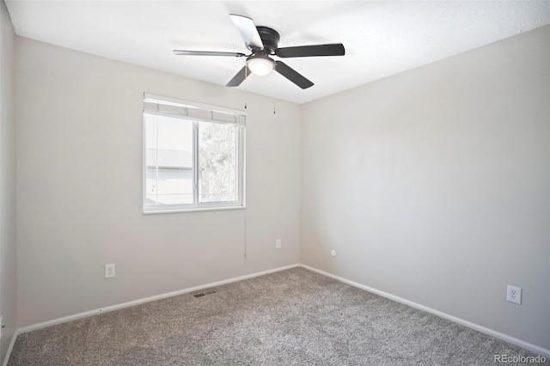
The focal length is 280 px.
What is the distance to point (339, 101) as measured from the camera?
11.7ft

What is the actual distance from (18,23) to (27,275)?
6.34 ft

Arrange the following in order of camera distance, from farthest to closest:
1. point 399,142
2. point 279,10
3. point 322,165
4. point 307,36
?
point 322,165
point 399,142
point 307,36
point 279,10

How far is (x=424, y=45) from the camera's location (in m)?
2.37

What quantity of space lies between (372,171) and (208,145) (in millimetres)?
1936

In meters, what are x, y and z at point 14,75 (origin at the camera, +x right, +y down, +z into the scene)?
(-2.02, -0.83, 2.19)

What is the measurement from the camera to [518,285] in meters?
2.17

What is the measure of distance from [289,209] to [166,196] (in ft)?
5.57

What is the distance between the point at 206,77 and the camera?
3125 millimetres

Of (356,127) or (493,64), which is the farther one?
(356,127)

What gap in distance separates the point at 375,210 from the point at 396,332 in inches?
50.0

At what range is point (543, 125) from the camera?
2066 mm

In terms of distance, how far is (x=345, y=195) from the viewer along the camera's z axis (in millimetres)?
3512

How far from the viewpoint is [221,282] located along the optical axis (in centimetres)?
338

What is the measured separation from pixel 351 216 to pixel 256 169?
52.3 inches

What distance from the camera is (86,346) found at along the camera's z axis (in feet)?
6.87

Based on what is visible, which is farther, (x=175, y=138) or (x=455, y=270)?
(x=175, y=138)

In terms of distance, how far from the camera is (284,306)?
280 centimetres

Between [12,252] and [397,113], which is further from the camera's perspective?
[397,113]

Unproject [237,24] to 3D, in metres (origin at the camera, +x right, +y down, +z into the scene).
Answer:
(-0.23, -0.96, 1.72)

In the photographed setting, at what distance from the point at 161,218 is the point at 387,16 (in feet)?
8.80

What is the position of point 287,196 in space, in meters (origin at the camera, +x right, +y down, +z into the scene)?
(0.18, 0.19, 4.02)

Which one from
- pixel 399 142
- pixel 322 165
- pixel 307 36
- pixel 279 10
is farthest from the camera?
pixel 322 165
